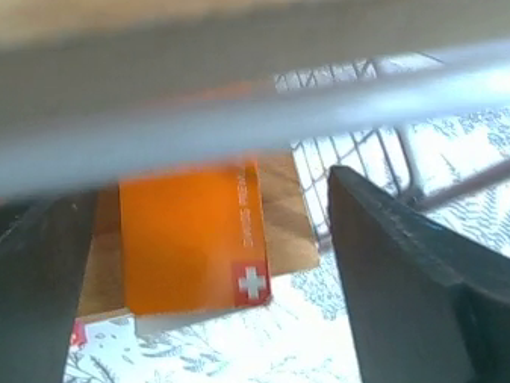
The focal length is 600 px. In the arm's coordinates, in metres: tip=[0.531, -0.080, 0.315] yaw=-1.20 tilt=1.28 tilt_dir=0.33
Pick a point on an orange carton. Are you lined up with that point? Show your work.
Orange carton: at (194, 250)
Spot straight below the gripper: (209, 177)
Offset right in the picture ≈ -0.003 m
Offset up in the picture ≈ -0.019 m
Picture right, in the arm's axes = (cos(yaw), sin(yaw)) = (cos(-1.20), sin(-1.20)) = (0.362, -0.932)
Picture up, in the arm's axes = (-sin(yaw), cos(yaw)) = (0.932, 0.362)
Move = offset right × picture right + offset up × picture up = -0.003 × (0.362, -0.932) + (-0.019) × (0.932, 0.362) = (-0.019, -0.004) m
Goal = tip + move = (0.531, -0.080) + (-0.019, -0.004) = (0.512, -0.084) m
Length of the move = √((-0.019)² + (-0.004)²) = 0.019 m
Lined up (within 0.02 m)? 0.019 < 0.02, so yes
